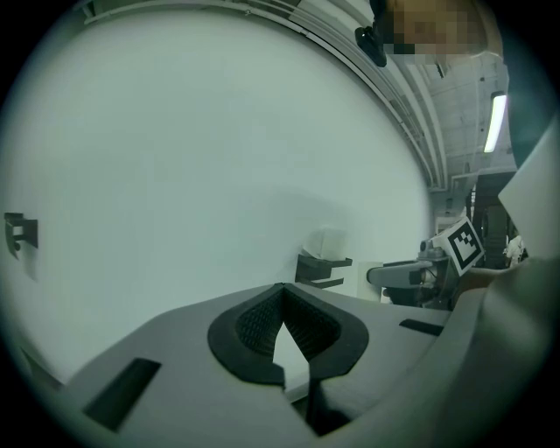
Query: Is it the spot at x=272, y=224 or the spot at x=363, y=185 that's farther from the camera?
Result: The spot at x=363, y=185, by depth.
Query: Which of the spot at x=320, y=139 and the spot at x=215, y=160 is at the greater distance from the camera?
Result: Farther: the spot at x=320, y=139
Query: Guess how far the spot at x=316, y=151 is from the lens.
Result: The camera is 45.8 cm from the spot at x=316, y=151.
Query: Please tell me the depth of the spot at x=216, y=222 as seen from the camera.
Result: Its depth is about 31.3 cm.
Query: Looking at this photo, what's the depth of the spot at x=344, y=136?
Result: Close to 55.0 cm.
Query: distance from the spot at x=363, y=185 to the spot at x=316, y=151?
Result: Best guess: 33.3 cm.
